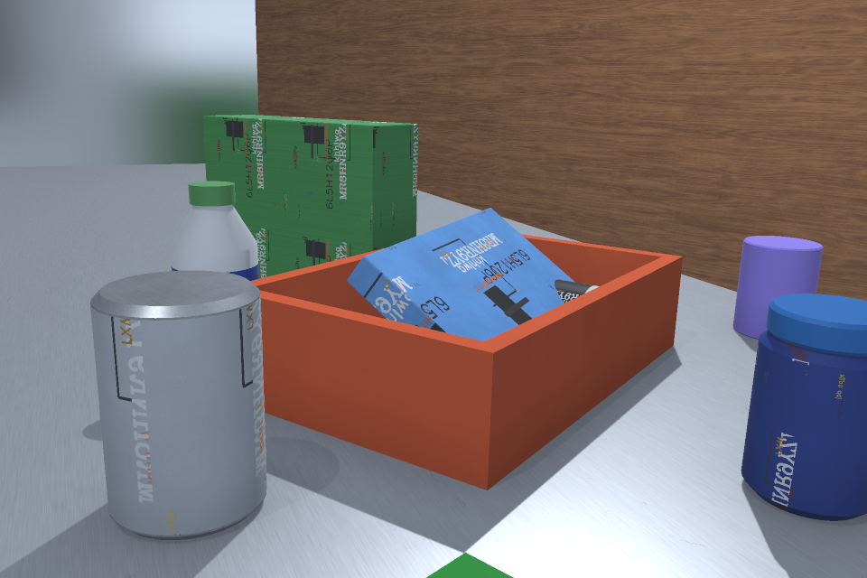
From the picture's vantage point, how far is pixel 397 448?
1.423ft

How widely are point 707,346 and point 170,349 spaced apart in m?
0.462

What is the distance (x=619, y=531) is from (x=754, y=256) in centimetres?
36.8

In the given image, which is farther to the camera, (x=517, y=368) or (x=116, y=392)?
(x=517, y=368)

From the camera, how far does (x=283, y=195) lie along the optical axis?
0.694m

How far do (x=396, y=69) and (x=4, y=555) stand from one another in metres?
4.742

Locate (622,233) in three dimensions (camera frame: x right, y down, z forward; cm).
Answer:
(98.4, -28.9, 406.1)

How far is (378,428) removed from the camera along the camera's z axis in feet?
1.441

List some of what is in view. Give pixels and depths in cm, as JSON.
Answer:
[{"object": "cylinder", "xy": [772, 277], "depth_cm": 64.7}, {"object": "box", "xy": [316, 184], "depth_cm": 66.9}]

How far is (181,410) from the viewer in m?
0.335

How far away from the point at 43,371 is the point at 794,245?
59.5 cm

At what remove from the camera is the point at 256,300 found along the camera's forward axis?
0.355 metres

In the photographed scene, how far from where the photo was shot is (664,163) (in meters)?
3.851

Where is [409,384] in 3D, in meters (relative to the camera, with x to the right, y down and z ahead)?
(-0.013, 0.051, 0.420)

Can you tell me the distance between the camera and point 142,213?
1.224 m

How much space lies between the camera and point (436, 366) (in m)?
0.407

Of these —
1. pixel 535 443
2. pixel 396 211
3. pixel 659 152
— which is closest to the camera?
pixel 535 443

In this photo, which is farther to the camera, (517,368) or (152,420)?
(517,368)
